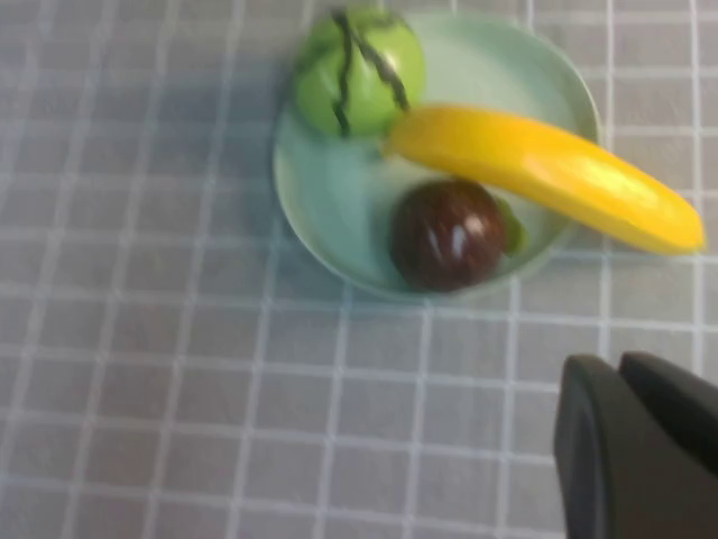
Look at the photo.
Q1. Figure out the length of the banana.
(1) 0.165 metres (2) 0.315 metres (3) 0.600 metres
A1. (1) 0.165 metres

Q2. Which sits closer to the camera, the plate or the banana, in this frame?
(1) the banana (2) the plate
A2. (1) the banana

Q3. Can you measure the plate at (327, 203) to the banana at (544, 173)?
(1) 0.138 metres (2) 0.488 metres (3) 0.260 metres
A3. (1) 0.138 metres

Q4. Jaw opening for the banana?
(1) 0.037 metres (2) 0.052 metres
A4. (1) 0.037 metres

